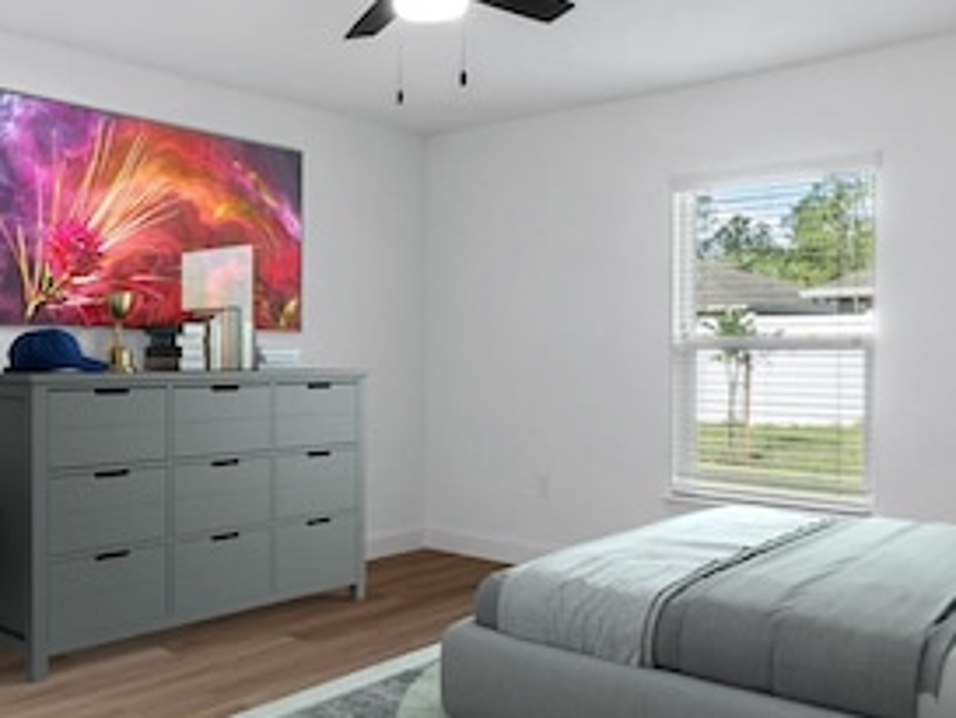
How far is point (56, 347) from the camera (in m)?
3.922
